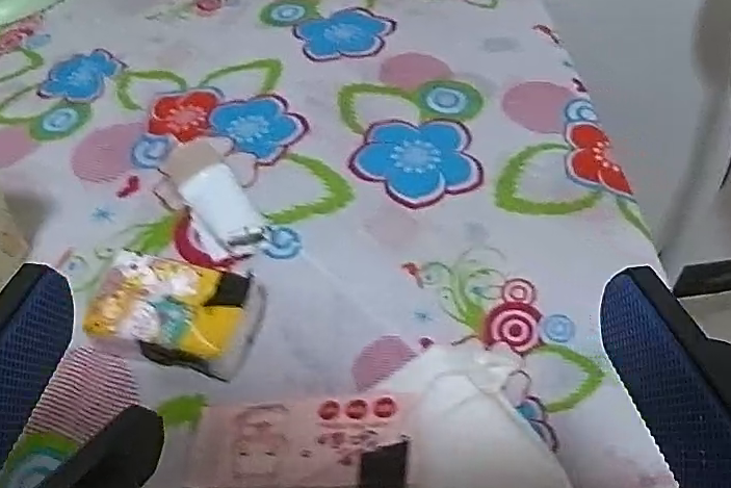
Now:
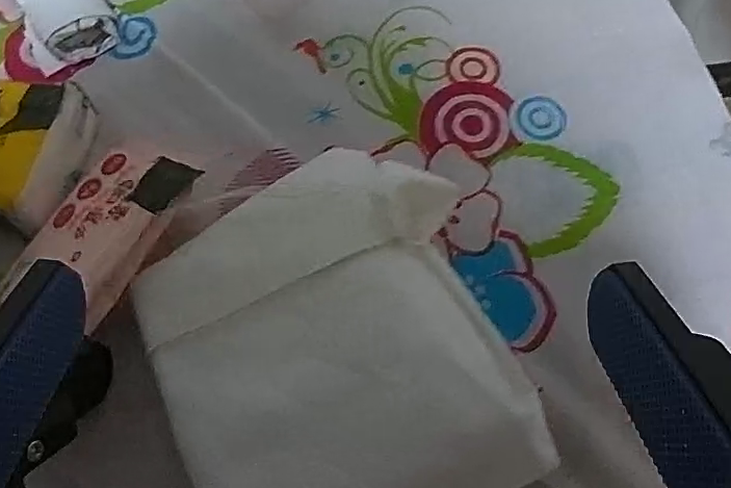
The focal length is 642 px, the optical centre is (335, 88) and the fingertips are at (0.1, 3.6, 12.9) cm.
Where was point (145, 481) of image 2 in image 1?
out of view
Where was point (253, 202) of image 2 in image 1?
[399, 371]
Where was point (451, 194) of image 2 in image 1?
[505, 371]
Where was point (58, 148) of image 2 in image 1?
[246, 320]
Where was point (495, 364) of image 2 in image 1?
[541, 455]
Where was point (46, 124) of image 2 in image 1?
[238, 303]
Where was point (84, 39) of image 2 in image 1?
[246, 239]
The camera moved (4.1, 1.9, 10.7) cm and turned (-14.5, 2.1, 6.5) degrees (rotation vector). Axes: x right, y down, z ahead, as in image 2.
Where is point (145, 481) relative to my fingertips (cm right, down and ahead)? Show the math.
Same point in image 1: out of view, so can't triangulate
Depth ≈ 12.5 cm
Right of the camera ≈ -4.4 cm
Down from the camera ≈ 9.2 cm
From the fingertips = (right, down, depth) - fingertips = (-4.4, 9.2, 12.5) - (0.1, 3.6, 12.9) = (-4.5, 5.6, -0.4) cm
Between the fingers? no
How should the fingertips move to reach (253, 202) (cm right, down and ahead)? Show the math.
Same point in image 1: (399, 371)
Lens distortion: too large to triangulate
Depth ≈ 15.1 cm
Right of the camera = (x - centre x) × depth / focal length = (253 - 335) × 15.1 / 642 = -1.9 cm
Down from the camera = (y - centre y) × depth / focal length = (202 - 88) × 15.1 / 642 = 2.7 cm
From the fingertips = (right, down, depth) - fingertips = (-1.9, 2.7, 15.1) - (0.1, 3.6, 12.9) = (-2.0, -0.9, 2.2) cm
Between the fingers? no
